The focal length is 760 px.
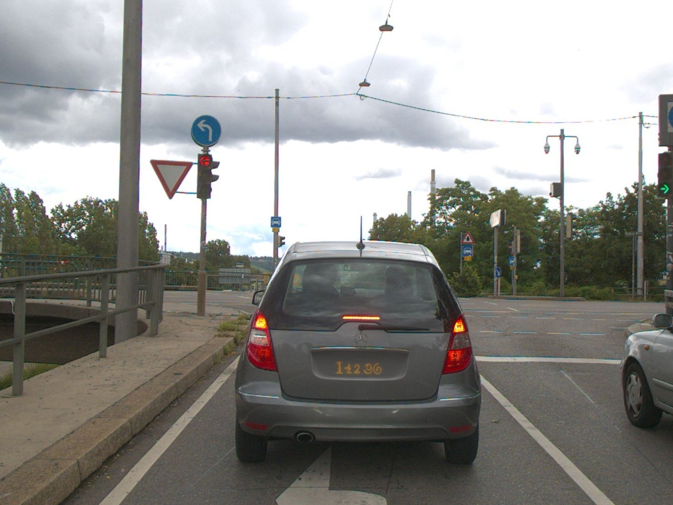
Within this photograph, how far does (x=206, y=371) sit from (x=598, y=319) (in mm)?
12797

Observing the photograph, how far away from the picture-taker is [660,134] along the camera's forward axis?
1523 centimetres

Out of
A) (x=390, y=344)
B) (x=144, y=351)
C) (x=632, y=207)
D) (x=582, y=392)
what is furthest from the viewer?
(x=632, y=207)

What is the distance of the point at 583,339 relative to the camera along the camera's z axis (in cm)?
1410

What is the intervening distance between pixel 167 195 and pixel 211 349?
5.34 m

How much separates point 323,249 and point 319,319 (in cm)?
48

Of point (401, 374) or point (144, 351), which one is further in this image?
point (144, 351)

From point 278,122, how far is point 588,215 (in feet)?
87.4

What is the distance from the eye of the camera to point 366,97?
36873mm

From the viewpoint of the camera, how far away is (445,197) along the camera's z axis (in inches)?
2878

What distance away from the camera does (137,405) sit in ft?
21.3

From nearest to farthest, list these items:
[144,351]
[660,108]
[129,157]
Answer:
[144,351]
[129,157]
[660,108]

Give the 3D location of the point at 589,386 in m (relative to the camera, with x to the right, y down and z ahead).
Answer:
(2.97, 1.50, 8.75)

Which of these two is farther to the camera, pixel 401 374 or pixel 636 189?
pixel 636 189

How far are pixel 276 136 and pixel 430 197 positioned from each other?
32.6 m

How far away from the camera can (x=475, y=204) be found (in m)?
71.2

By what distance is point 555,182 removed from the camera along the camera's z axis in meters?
29.1

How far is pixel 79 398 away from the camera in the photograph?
22.1ft

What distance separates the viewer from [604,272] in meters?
58.3

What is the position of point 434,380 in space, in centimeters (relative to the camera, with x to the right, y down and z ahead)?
(66, 83, 513)

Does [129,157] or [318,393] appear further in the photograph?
[129,157]

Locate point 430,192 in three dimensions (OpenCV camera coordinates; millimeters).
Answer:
(9585, -5762, 76291)

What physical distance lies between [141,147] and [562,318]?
11.7m
